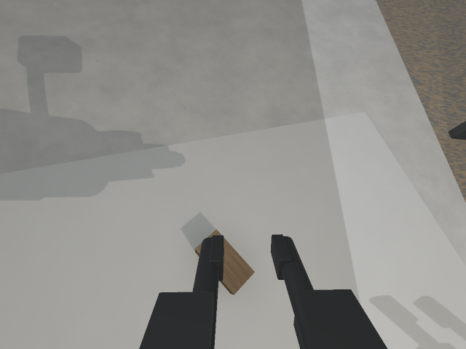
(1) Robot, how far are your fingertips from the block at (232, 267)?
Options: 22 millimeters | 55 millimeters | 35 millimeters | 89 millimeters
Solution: 89 millimeters
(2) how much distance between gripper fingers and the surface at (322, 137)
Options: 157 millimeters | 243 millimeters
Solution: 243 millimeters
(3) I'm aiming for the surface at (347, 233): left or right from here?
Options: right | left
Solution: right
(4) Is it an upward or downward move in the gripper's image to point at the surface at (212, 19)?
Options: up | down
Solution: up
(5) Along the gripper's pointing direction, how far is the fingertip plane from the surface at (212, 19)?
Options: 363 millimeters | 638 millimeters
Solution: 363 millimeters
